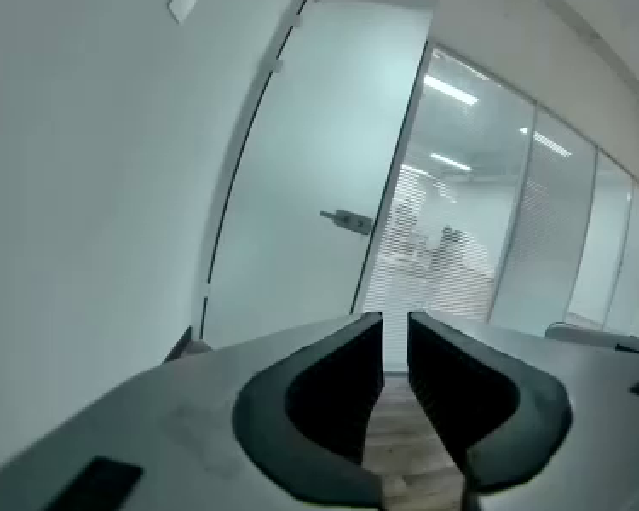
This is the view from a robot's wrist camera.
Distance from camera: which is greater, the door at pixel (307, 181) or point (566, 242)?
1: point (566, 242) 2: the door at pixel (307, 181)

1

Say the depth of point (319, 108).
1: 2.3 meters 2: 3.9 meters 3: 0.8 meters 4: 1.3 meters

4

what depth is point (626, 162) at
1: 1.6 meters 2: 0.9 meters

1

